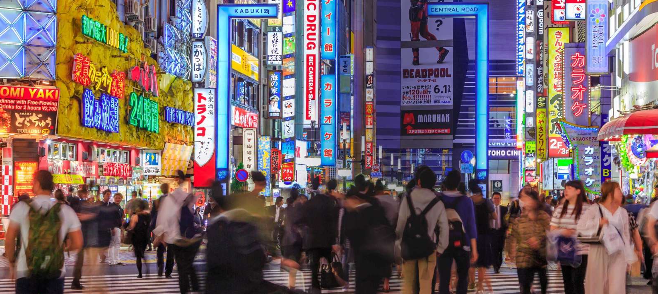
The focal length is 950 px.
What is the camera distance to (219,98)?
117ft

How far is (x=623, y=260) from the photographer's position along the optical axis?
10591 mm

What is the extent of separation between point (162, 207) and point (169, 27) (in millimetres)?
29054

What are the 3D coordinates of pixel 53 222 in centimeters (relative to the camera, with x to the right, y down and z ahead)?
(-240, 66, 841)

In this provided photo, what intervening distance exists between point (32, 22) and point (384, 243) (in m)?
23.2

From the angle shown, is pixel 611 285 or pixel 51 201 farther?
pixel 611 285

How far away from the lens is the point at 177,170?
45.1 feet

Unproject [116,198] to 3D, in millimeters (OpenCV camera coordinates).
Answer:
(-5367, 1304, 24341)

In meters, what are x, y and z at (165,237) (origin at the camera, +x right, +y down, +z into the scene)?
(-2.31, 1.28, 13.52)

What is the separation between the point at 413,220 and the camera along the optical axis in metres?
10.9

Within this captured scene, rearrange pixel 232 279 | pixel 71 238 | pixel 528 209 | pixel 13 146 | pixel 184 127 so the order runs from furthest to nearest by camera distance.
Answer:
pixel 184 127, pixel 13 146, pixel 528 209, pixel 71 238, pixel 232 279

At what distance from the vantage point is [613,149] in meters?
42.8

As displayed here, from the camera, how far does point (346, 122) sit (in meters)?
79.8

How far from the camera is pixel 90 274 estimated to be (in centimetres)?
1364

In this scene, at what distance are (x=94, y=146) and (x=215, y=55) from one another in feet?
39.9

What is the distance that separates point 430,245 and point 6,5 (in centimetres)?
2217

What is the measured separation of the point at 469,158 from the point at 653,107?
22.0 meters

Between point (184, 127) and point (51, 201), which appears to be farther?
point (184, 127)

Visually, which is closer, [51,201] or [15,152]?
[51,201]

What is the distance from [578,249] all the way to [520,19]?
2724 inches

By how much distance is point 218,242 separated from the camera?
6.66m

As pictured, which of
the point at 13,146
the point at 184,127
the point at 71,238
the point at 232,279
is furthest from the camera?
the point at 184,127

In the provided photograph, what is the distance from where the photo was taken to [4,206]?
2955cm
